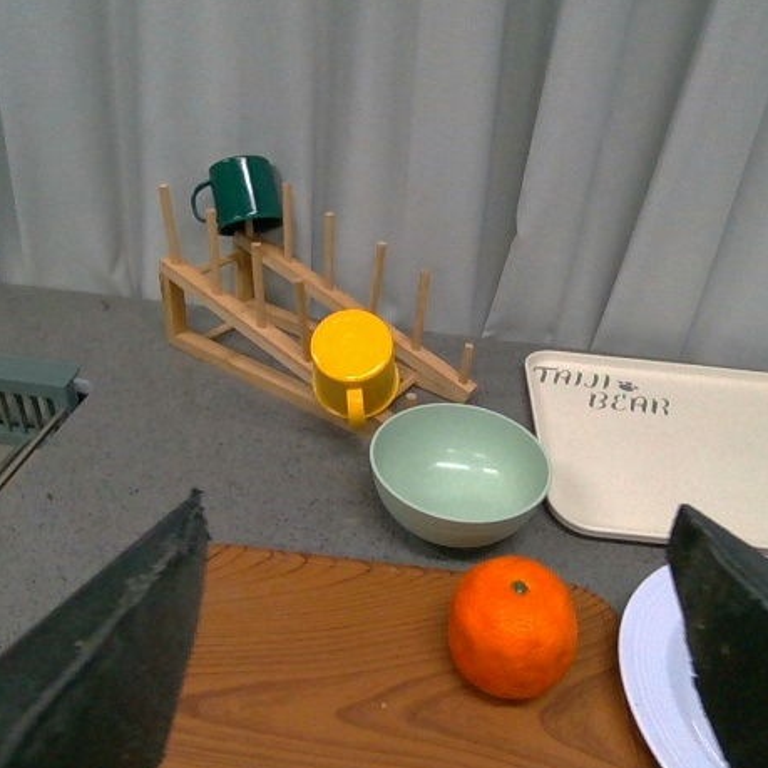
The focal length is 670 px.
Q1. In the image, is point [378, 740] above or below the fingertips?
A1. Below.

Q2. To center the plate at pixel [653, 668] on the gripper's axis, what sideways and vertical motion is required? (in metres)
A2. Right 0.161 metres, down 0.272 metres.

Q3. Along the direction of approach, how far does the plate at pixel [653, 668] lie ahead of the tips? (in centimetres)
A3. 18.6 centimetres.

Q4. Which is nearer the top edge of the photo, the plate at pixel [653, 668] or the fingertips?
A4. The fingertips.

